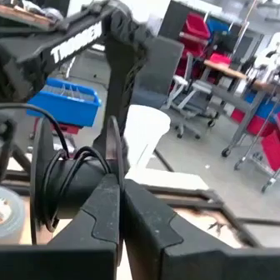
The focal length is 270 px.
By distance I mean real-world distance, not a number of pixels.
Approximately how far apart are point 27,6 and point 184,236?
2.473 m

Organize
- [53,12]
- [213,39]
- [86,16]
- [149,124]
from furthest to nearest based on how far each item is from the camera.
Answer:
[213,39] > [53,12] > [149,124] > [86,16]

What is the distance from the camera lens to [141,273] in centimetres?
7.6

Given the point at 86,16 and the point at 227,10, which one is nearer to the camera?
the point at 86,16

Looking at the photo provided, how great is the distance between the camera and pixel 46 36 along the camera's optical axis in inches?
12.61

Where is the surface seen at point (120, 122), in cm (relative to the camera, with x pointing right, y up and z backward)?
(-4.2, 3.6, -55.2)

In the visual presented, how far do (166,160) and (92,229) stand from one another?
2940mm

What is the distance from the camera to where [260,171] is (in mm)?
3594

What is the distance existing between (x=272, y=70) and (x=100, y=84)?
2.666 metres

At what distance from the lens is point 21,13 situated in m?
2.000

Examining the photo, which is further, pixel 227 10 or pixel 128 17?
pixel 227 10

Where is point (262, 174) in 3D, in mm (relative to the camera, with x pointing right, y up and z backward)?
(1465, -422, -3556)

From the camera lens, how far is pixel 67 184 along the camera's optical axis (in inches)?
4.66

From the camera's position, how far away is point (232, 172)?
328.4cm

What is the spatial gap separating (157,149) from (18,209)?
2727 millimetres

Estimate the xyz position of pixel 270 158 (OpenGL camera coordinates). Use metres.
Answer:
(1.395, -0.206, -3.204)

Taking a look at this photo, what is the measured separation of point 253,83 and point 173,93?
3.107ft

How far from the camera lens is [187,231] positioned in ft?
0.219

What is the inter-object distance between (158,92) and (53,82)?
1336mm

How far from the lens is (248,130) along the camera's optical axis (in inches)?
141.96

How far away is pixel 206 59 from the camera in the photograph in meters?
4.140

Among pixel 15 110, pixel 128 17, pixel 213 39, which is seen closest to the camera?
pixel 15 110
